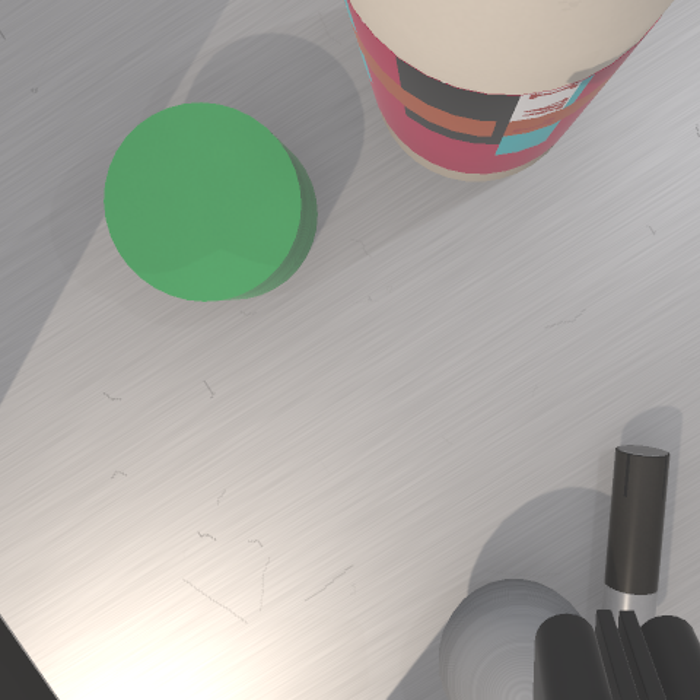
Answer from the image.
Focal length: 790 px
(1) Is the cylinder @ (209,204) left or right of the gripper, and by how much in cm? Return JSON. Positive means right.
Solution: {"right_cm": -8.0}
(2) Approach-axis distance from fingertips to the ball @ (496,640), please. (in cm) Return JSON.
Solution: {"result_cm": 7.0}
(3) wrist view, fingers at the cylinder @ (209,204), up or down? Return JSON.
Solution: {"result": "up"}
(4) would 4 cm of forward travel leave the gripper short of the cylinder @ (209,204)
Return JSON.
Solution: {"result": true}
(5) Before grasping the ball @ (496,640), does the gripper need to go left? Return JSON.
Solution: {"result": true}
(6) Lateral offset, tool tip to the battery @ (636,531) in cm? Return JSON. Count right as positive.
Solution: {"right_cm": 2.5}
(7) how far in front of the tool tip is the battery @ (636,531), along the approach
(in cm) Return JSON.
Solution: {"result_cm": 9.5}
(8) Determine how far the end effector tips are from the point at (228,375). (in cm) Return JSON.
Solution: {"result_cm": 14.1}
